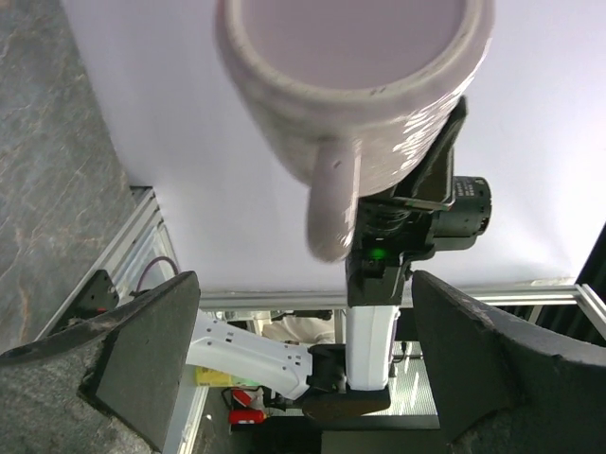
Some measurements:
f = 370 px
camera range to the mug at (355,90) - 4.6 inches
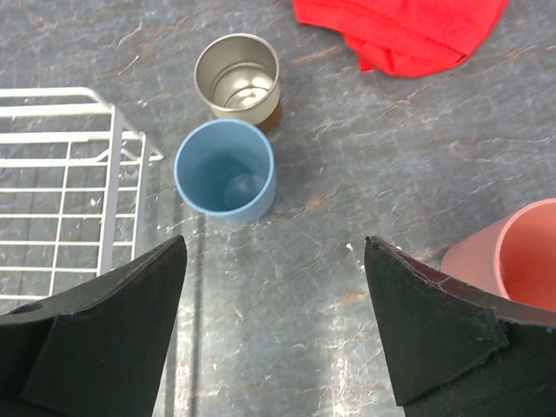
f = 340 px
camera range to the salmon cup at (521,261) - 11.4 inches
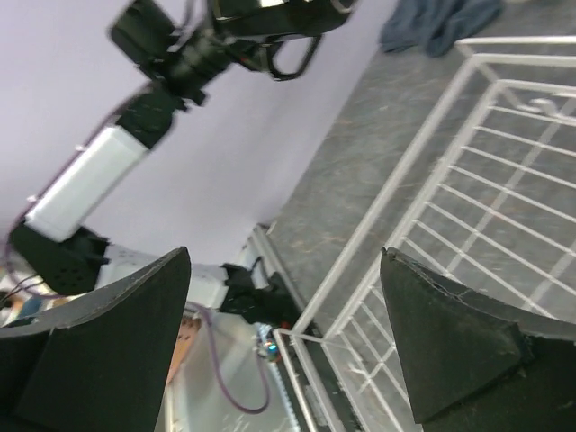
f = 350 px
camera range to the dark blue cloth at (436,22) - 22.6 inches
